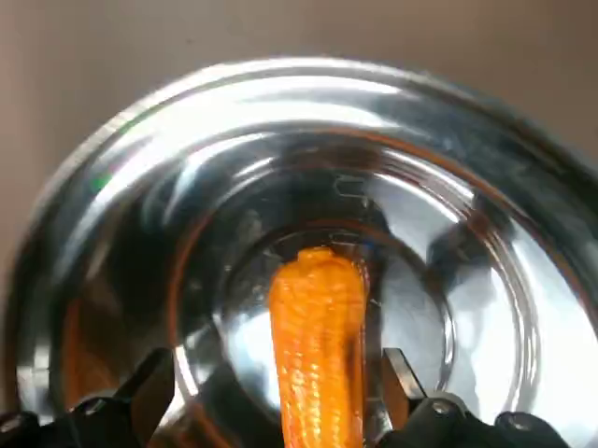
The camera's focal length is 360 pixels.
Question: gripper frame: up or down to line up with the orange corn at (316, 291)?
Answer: up

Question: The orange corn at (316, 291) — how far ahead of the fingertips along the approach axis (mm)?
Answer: 21

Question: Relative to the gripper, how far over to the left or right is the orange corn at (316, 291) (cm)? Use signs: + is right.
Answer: 1.6

